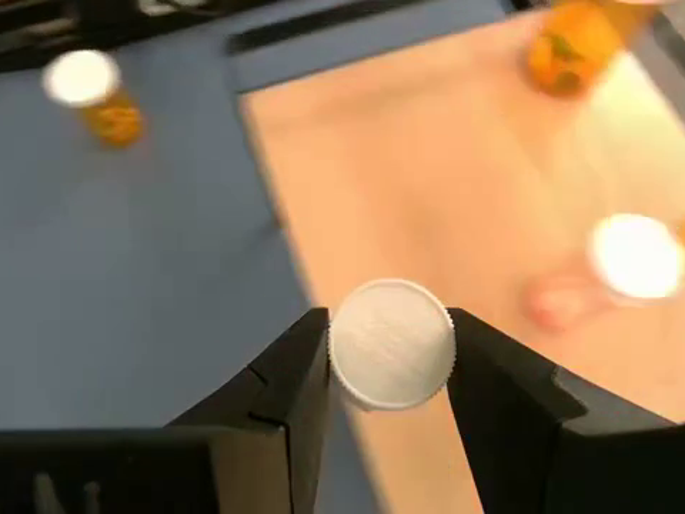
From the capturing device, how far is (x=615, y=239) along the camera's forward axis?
5.29 inches

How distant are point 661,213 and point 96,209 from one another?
37.8 cm

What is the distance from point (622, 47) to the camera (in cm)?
20.1

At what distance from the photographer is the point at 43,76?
418 millimetres

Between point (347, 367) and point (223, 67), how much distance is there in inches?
15.51

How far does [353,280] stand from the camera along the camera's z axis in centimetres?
19.6

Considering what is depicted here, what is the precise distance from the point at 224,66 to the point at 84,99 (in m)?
0.13

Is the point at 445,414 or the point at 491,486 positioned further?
the point at 445,414

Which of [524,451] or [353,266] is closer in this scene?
[524,451]

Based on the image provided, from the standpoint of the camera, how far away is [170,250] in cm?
35.9

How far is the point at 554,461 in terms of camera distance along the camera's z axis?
6.2 centimetres

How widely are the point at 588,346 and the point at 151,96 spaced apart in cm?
39.0

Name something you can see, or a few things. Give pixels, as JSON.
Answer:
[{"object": "pale pink bottle", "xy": [571, 291]}]

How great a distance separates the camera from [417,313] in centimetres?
9.5

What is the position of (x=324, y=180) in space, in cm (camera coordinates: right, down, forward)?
(-0.8, -3.5, 21.3)

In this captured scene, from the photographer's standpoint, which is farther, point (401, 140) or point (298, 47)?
point (298, 47)

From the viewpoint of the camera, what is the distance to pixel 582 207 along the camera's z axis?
0.675ft

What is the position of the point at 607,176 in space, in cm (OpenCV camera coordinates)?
(12.2, -3.7, 21.1)
